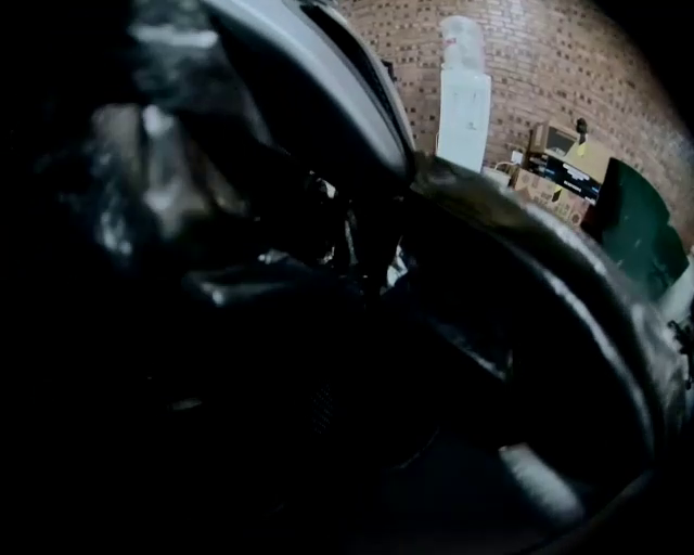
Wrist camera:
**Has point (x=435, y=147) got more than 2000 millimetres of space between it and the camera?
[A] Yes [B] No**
[B]

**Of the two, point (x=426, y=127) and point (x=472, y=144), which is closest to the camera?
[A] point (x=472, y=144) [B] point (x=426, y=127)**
[A]

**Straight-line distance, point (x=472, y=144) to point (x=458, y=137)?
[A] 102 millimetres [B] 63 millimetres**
[A]

